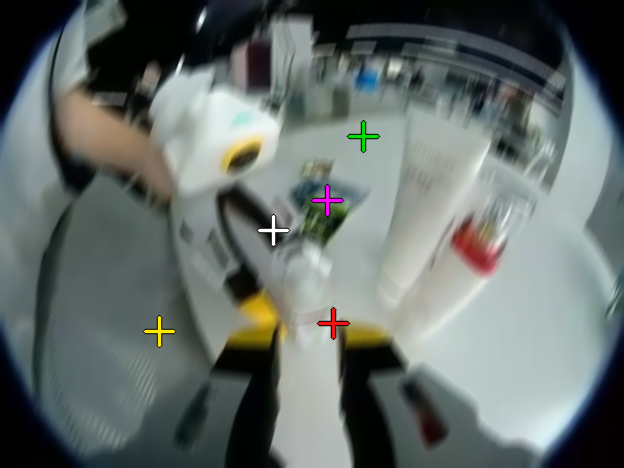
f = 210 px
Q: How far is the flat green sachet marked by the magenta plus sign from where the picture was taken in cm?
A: Close to 34.2 cm.
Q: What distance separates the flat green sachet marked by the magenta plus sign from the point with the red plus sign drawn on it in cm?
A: Around 20.8 cm.
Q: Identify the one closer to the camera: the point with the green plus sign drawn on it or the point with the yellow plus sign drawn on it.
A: The point with the yellow plus sign drawn on it is the nearer one.
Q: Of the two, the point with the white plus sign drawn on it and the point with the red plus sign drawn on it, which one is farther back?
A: The point with the red plus sign drawn on it is deeper.
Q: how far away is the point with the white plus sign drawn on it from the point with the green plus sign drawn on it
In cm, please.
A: 57.3 cm or so.
